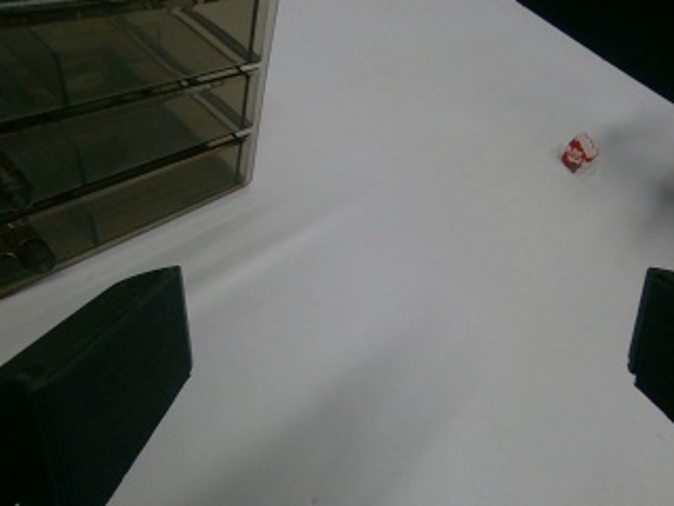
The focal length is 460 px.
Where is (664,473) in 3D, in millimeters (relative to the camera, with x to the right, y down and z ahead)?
(155, 105, 205)

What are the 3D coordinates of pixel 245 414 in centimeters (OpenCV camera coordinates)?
(-3.5, 6.2, 17.9)

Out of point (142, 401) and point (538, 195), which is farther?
point (538, 195)

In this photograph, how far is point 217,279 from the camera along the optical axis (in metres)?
0.21

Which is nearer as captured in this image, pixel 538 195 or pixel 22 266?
pixel 22 266

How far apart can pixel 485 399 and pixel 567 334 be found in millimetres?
73

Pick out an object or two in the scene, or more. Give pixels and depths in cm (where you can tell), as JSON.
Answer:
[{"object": "ring", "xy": [580, 152]}, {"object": "box", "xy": [81, 135], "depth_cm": 16.1}]

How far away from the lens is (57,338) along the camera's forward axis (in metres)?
0.07

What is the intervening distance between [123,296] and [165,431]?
0.360 feet

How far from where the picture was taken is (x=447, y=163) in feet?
1.03

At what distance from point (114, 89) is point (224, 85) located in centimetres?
4.5

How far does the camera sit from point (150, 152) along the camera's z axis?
0.19 metres

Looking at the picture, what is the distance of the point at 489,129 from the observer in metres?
0.36

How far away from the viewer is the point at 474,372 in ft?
0.70

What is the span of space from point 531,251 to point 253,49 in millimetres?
198

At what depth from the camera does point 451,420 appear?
197 mm

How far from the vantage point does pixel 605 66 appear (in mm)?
511

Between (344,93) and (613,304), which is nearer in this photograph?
(613,304)
